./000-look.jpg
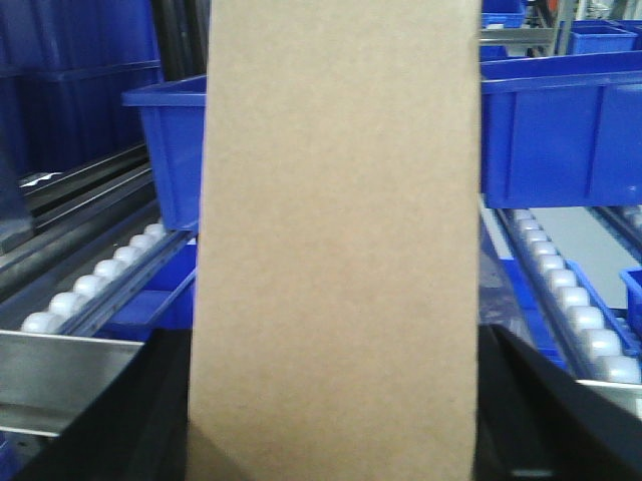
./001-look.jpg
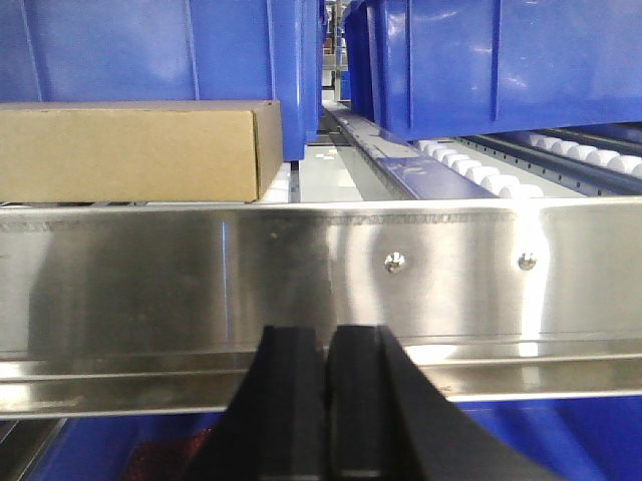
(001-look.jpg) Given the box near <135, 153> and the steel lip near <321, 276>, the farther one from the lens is the box.
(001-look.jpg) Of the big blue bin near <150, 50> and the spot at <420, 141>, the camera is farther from the spot at <420, 141>.
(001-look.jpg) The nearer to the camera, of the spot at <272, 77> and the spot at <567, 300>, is the spot at <567, 300>.
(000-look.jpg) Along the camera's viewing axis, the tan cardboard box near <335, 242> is nine centimetres out.
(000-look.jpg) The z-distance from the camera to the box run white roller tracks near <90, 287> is fifty centimetres.
